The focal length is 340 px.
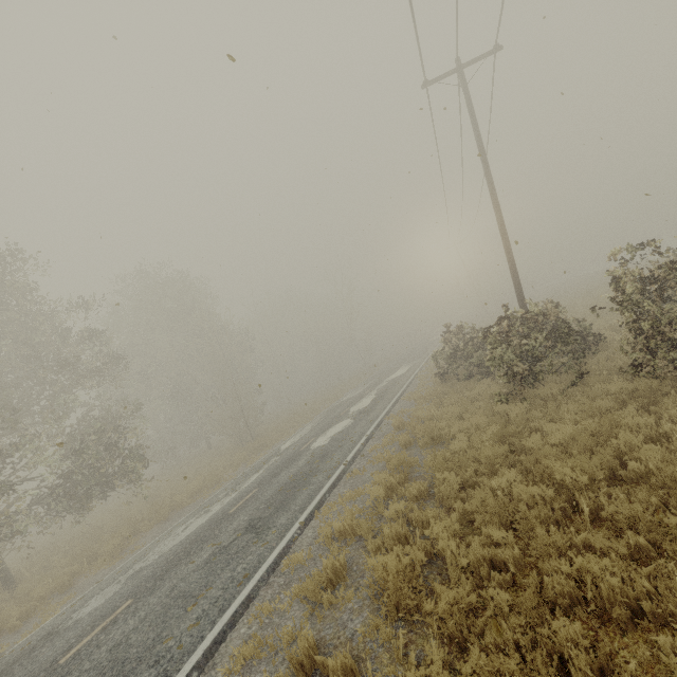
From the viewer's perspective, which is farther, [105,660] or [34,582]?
[34,582]

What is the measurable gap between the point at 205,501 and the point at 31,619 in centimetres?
577

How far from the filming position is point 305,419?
2709 centimetres

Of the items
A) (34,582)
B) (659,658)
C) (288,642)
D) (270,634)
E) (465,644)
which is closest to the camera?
(659,658)

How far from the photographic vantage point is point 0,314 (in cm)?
1512

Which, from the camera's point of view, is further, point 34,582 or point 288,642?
point 34,582

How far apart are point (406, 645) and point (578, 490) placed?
3.68 m

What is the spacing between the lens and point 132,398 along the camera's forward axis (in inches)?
1120

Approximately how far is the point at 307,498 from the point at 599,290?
82.1 feet

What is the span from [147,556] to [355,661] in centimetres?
928

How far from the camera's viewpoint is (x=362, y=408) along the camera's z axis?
63.9 feet

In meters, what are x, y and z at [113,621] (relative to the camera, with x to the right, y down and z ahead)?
(-4.84, 6.09, 7.28)

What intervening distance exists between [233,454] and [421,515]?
2083cm

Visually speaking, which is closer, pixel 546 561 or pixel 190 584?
pixel 546 561

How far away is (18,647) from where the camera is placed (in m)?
8.28

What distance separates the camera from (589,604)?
3.88m

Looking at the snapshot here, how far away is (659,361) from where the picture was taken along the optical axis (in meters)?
7.12

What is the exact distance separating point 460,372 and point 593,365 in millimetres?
6714

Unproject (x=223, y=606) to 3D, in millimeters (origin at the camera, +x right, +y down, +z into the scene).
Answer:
(-2126, 4967, 6270)

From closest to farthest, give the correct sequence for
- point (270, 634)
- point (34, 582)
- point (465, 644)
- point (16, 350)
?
point (465, 644) → point (270, 634) → point (34, 582) → point (16, 350)

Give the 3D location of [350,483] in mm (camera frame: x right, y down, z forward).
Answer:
(356, 4257, 9906)
